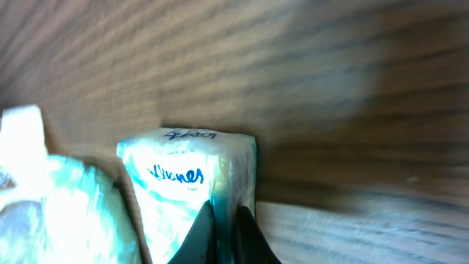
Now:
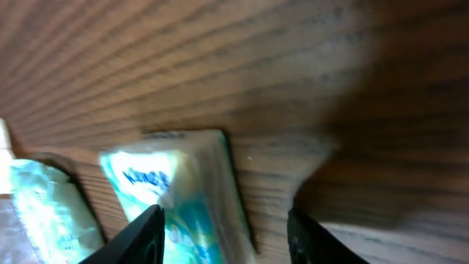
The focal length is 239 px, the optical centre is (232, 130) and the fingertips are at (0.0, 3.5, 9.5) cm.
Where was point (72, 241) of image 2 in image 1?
[110, 258]
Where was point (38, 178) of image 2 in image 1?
[77, 179]
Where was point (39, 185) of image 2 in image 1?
[78, 187]
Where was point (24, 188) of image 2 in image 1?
[61, 189]
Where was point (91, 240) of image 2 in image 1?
[130, 258]
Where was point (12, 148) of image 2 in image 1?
[45, 141]
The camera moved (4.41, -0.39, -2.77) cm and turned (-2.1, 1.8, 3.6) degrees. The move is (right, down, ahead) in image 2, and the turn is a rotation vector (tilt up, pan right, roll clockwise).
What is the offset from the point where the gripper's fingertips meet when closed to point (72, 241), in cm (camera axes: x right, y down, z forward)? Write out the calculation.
Match in image 1: (110, 258)
Lens distortion: small
With the camera's turn undone = (110, 258) rotated by (2.1, -1.8, -3.6) degrees = (111, 256)
Disparity in x = 111 - 72 = 39 px
Pixels from centre = 111 - 232 = -121 px
Depth = (focal length · move right - pixels from centre · move ahead) / disparity = (239 · 4.41 - (-121) · (-2.77)) / 39 = (1053.99 - 335.17) / 39 = 718.82 / 39 = 18.4 cm
Right of the camera ≈ -12.6 cm
Down from the camera ≈ 8.6 cm
Offset = (right, down, depth) - fingertips = (-12.6, 8.6, 18.4) - (0.0, 3.5, 9.5) = (-12.6, 5.1, 8.9) cm
Is that point where the fingertips would close? no
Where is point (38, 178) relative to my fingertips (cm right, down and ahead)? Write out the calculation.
Match in image 1: (77, 179)
Lens distortion: small
With the camera's turn undone = (77, 179) rotated by (2.1, -1.8, -3.6) degrees = (71, 181)
Disparity in x = 71 - 38 = 33 px
Pixels from centre = 71 - 232 = -161 px
Depth = (focal length · move right - pixels from centre · move ahead) / disparity = (239 · 4.41 - (-161) · (-2.77)) / 33 = (1053.99 - 445.97) / 33 = 608.02 / 33 = 18.4 cm
Right of the camera ≈ -15.2 cm
Down from the camera ≈ 3.7 cm
Offset = (right, down, depth) - fingertips = (-15.2, 3.7, 18.4) - (0.0, 3.5, 9.5) = (-15.2, 0.2, 8.9) cm
Is that point where the fingertips would close? no
